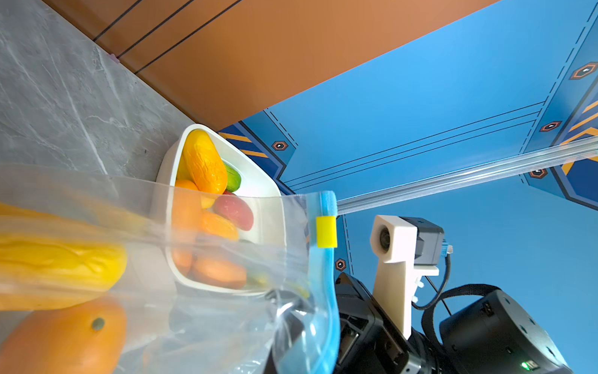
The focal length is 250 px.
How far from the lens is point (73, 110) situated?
0.350 metres

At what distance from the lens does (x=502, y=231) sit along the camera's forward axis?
2.646 feet

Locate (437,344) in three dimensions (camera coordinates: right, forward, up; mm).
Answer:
(124, 226, -133)

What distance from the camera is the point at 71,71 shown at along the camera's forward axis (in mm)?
359

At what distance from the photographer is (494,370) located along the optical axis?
19.3cm

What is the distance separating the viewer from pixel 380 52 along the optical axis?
0.484 meters

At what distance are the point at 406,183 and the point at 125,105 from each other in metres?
0.882

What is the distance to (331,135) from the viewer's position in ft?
2.271

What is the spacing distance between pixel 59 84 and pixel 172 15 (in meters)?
0.188

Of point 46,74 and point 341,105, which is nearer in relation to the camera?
point 46,74

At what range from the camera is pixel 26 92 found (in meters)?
0.306

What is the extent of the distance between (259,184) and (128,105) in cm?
32.9

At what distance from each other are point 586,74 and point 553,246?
0.441 m

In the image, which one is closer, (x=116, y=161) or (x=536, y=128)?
(x=116, y=161)

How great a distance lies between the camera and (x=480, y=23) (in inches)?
17.91

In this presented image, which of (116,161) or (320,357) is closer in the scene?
(320,357)

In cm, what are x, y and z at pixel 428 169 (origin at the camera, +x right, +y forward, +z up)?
(44.2, 87.6, 5.4)
